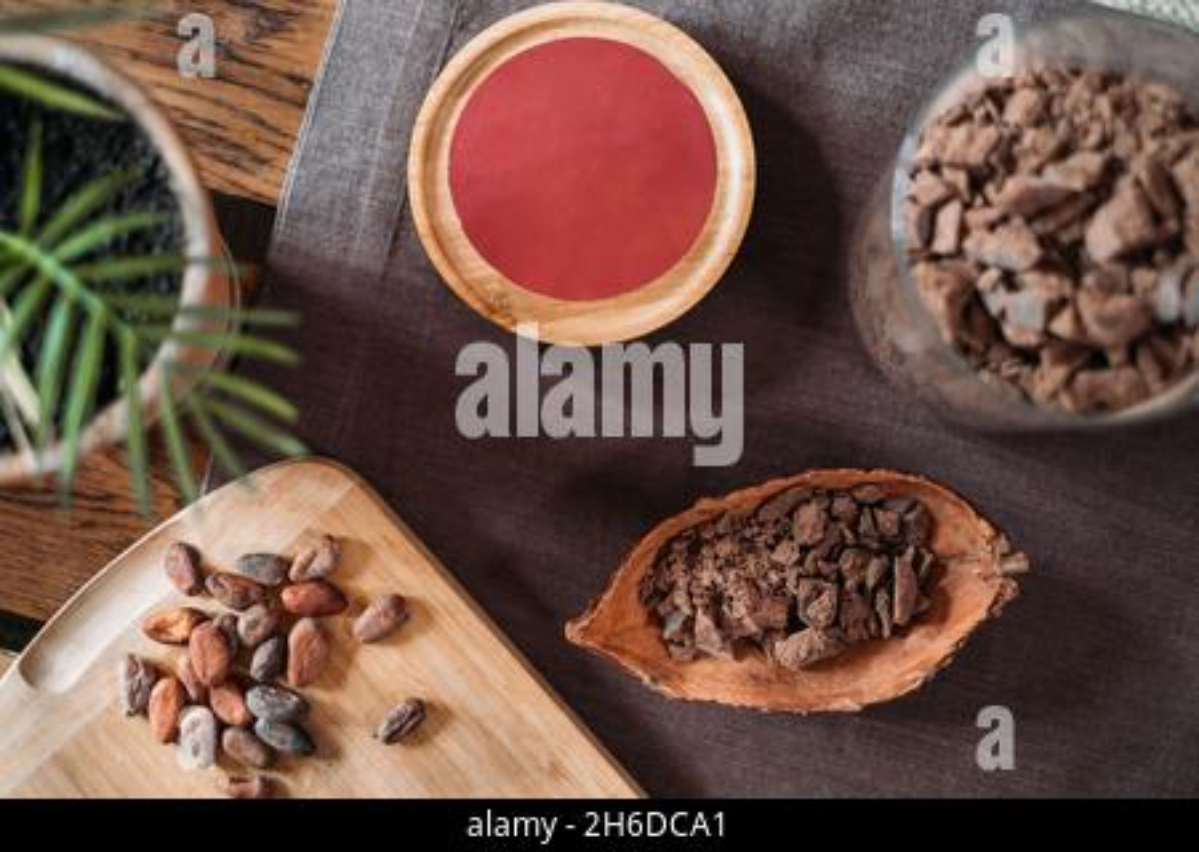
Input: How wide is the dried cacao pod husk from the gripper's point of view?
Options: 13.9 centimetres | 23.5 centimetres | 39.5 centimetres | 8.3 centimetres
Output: 8.3 centimetres
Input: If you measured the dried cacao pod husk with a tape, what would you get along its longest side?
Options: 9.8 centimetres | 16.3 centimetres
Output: 16.3 centimetres
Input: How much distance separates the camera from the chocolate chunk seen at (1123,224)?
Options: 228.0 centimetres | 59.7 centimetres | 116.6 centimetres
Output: 59.7 centimetres
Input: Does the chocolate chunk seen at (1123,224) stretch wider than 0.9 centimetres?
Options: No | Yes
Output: Yes
